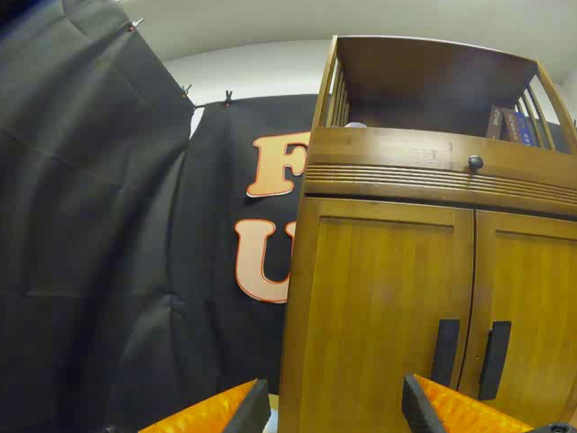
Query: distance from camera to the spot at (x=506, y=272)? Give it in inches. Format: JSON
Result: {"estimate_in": 13.0}
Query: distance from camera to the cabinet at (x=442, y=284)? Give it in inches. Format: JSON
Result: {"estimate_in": 14.8}
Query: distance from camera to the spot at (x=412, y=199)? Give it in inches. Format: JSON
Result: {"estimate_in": 17.1}
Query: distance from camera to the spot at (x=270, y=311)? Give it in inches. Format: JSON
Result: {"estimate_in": 37.4}
